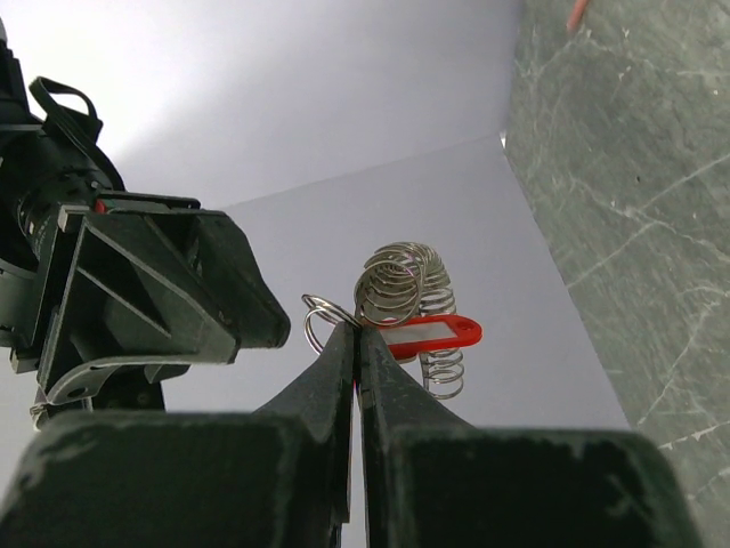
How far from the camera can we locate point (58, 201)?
0.727 feet

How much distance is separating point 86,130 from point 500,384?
0.658 m

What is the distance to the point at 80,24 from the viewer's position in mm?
626

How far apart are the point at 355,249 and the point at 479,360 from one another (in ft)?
1.047

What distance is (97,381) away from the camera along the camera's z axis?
8.29 inches

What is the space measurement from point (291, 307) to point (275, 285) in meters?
0.063

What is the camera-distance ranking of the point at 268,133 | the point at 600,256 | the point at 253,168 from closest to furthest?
the point at 600,256 → the point at 268,133 → the point at 253,168

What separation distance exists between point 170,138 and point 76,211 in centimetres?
71.6

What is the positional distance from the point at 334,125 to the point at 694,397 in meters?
0.700

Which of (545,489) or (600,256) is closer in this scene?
(545,489)

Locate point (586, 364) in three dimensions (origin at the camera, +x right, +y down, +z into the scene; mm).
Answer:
(359, 142, 717)

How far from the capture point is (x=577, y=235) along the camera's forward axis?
2.181ft

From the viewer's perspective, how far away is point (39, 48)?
64.4 centimetres

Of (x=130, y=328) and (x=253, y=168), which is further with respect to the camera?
(x=253, y=168)

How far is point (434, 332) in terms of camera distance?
6.09 inches

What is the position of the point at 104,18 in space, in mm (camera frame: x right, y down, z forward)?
(-368, -365, 624)

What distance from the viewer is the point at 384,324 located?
0.156 metres

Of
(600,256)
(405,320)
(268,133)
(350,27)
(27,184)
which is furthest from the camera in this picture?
(268,133)

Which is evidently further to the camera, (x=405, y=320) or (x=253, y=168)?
(x=253, y=168)

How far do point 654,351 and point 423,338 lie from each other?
0.504 metres

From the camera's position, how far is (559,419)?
68.6 centimetres

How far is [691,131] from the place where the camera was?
14.89 inches

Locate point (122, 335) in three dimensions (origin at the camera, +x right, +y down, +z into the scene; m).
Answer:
(-0.105, 0.025, 0.192)
